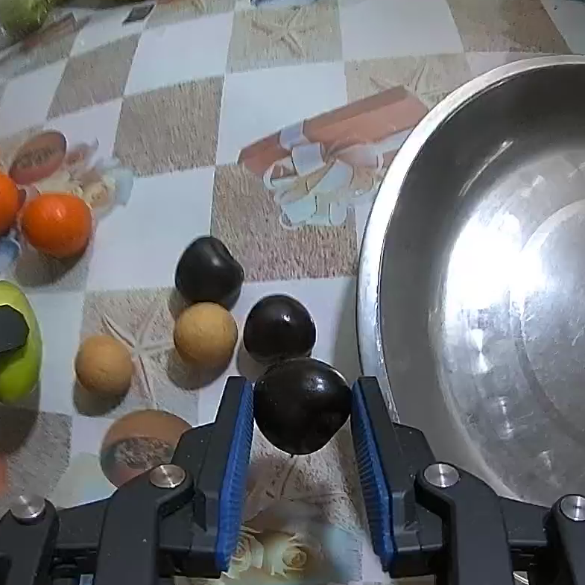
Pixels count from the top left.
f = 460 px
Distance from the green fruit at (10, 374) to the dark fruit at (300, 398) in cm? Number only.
12.0
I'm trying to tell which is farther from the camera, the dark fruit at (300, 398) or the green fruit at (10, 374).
green fruit
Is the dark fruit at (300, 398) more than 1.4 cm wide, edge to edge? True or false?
true
